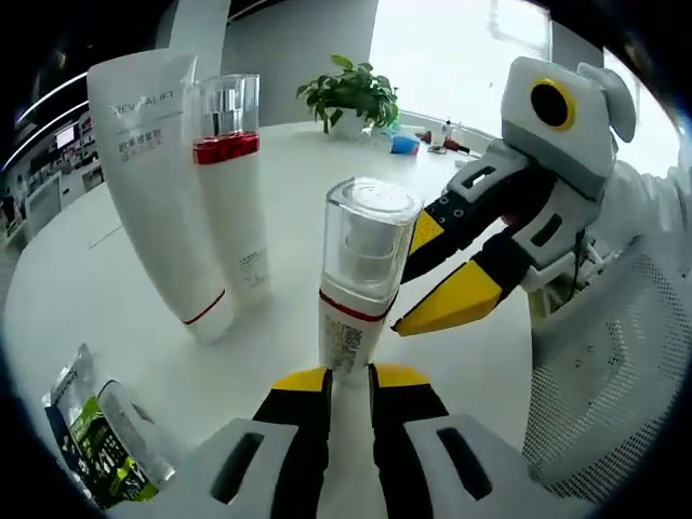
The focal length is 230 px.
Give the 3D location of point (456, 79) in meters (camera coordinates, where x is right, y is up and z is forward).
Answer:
(1.003, 1.708, 1.487)

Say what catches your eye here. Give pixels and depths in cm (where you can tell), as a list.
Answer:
- white desk (87,292)
- small pump bottle (357,283): 7.2 cm
- taller pump bottle (233,195): 11.4 cm
- tall white tube (157,184)

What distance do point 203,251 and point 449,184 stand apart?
0.488ft

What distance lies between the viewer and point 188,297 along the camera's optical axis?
111 mm

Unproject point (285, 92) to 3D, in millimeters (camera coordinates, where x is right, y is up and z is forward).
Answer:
(-793, 2059, 2185)

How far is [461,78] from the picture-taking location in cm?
146.0

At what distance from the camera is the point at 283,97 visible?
2233 millimetres

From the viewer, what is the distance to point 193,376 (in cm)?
11.8

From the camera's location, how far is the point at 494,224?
357mm

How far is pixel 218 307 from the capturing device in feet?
0.456

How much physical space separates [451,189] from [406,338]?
11.5 cm

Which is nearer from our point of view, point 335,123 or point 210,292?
point 210,292

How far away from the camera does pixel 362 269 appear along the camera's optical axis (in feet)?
0.226

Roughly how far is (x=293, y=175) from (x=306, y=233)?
0.206m

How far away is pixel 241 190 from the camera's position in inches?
4.62

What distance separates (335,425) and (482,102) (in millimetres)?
2451

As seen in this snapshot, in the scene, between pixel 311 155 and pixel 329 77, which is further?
pixel 329 77

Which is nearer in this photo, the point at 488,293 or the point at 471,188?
the point at 488,293
